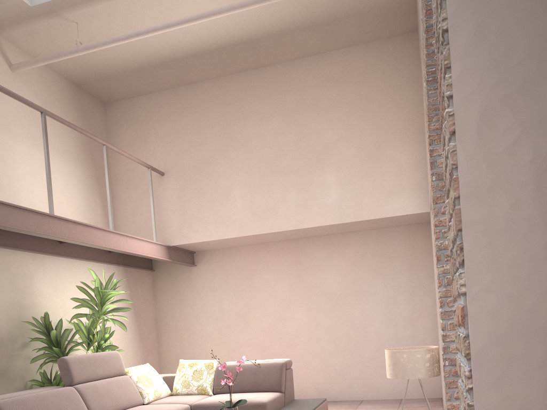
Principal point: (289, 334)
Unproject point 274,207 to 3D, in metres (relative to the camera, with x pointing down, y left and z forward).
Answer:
(-1.56, 0.19, 5.98)

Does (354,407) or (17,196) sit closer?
(17,196)

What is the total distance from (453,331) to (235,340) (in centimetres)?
412

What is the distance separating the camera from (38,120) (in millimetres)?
5407

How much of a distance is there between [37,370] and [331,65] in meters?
4.70

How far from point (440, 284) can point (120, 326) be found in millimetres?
3431

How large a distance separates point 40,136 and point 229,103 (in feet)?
7.38

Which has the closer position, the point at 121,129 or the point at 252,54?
the point at 252,54

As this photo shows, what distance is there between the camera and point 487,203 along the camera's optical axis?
1115mm

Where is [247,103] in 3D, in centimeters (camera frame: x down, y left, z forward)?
(-288, 53, 603)

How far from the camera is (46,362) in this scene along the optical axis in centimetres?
476

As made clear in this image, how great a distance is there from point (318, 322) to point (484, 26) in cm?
551

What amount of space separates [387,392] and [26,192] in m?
4.83

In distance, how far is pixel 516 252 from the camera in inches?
43.4

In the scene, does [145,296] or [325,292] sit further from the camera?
[145,296]

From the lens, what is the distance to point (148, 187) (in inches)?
254

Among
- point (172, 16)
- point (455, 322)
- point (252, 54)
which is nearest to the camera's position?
point (455, 322)

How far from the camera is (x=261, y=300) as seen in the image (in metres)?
6.80

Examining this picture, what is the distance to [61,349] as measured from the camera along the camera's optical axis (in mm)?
4890

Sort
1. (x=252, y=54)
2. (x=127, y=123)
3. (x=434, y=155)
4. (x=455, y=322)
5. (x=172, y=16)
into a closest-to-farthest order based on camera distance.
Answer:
(x=455, y=322), (x=434, y=155), (x=172, y=16), (x=252, y=54), (x=127, y=123)

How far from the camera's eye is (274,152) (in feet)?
19.5

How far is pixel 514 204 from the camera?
3.61 ft

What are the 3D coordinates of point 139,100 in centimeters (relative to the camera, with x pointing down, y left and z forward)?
(-312, 200, 644)
